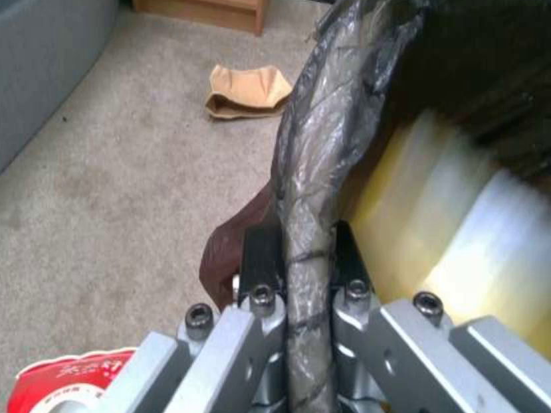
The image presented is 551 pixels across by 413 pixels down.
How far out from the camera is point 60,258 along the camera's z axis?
0.47 metres

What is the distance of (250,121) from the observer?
0.74 metres

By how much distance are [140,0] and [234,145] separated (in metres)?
0.60

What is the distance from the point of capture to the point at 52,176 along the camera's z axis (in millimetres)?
557

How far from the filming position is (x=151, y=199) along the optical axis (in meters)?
0.56

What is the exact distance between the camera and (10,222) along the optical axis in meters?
0.49

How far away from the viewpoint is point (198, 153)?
0.65 m

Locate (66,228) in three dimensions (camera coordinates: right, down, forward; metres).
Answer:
(-0.331, 0.026, 0.502)

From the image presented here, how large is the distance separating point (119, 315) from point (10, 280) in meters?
0.16

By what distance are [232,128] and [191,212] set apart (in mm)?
216

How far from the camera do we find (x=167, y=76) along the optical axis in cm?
79.6

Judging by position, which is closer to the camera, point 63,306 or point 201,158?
point 63,306

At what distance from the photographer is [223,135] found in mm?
697

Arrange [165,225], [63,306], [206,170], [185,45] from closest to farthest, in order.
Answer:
[63,306]
[165,225]
[206,170]
[185,45]

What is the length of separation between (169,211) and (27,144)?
0.983 feet

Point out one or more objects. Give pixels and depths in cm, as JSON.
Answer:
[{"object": "red-and-white cup", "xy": [72, 396], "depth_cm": 30.9}]

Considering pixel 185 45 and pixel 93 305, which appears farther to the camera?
pixel 185 45

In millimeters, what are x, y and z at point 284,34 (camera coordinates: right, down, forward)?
(29, -412, 1045)
